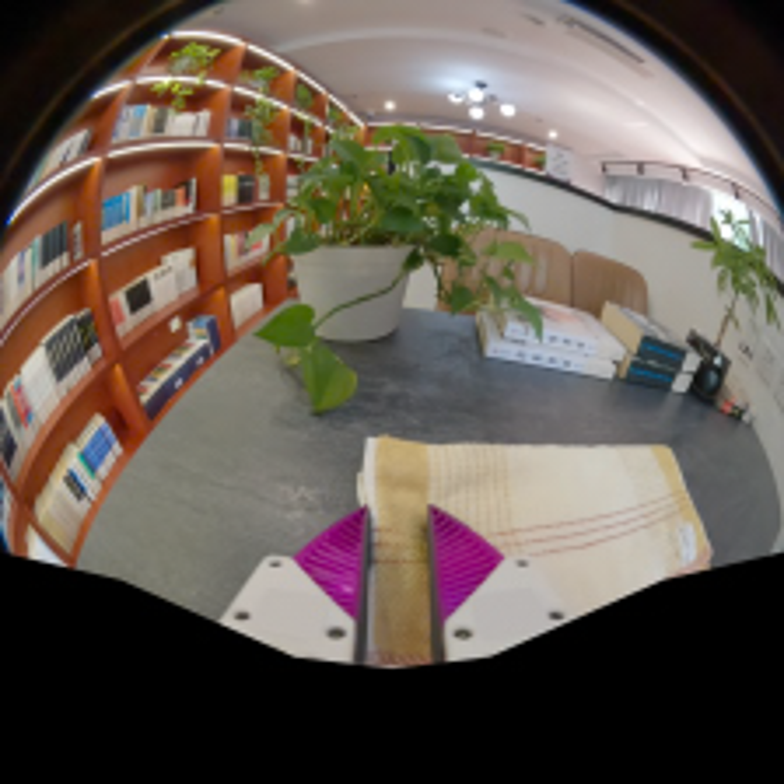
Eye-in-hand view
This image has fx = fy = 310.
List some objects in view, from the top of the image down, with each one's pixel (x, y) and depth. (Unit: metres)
green potted plant: [495, 148], 3.278 m
green potted plant: [362, 225], 0.299 m
brown leather chair: [596, 278], 0.848 m
brown leather chair: [547, 278], 0.802 m
book: [565, 327], 0.402 m
book: [491, 344], 0.389 m
beige striped cloth: [607, 523], 0.176 m

